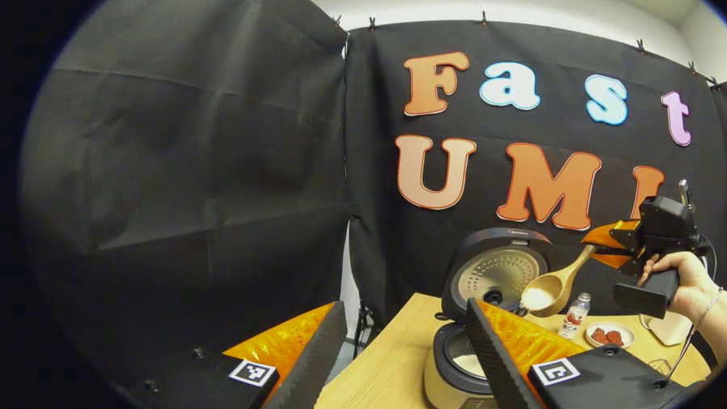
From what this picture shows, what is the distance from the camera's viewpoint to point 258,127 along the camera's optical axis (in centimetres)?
68.4

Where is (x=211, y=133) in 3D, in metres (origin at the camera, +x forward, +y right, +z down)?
(0.538, -0.383, -0.191)

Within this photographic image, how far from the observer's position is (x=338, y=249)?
3.666 feet

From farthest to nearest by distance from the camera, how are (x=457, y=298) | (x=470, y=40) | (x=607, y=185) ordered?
(x=470, y=40) > (x=607, y=185) > (x=457, y=298)

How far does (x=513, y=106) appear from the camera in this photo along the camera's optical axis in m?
0.768

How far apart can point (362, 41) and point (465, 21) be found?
516 mm

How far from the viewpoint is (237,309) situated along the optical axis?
2.020ft

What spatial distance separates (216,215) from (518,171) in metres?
0.940

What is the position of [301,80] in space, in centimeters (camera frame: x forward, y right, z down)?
(83.0, -24.2, -50.7)

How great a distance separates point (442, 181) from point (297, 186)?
0.529 m

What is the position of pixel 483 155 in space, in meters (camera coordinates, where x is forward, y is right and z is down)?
(0.842, 0.427, -0.199)

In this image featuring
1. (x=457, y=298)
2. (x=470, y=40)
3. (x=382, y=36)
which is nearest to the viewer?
(x=457, y=298)

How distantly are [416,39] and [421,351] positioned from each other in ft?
4.461

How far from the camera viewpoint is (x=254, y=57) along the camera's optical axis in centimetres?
60.6

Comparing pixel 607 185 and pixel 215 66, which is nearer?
pixel 215 66

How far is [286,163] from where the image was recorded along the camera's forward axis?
80.3 centimetres

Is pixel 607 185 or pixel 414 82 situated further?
pixel 414 82

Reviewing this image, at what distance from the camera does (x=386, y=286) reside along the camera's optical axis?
120.5 centimetres

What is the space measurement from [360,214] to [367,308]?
1.831 feet

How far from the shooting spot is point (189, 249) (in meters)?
0.491

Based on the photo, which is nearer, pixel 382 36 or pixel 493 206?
pixel 493 206

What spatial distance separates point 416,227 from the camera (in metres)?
1.030

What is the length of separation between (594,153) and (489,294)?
2.347 ft
